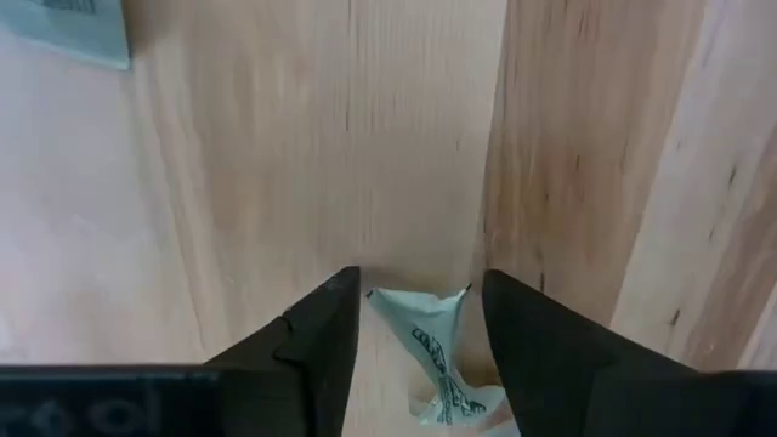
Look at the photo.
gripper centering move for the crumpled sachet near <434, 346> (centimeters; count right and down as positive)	0.2, 1.6
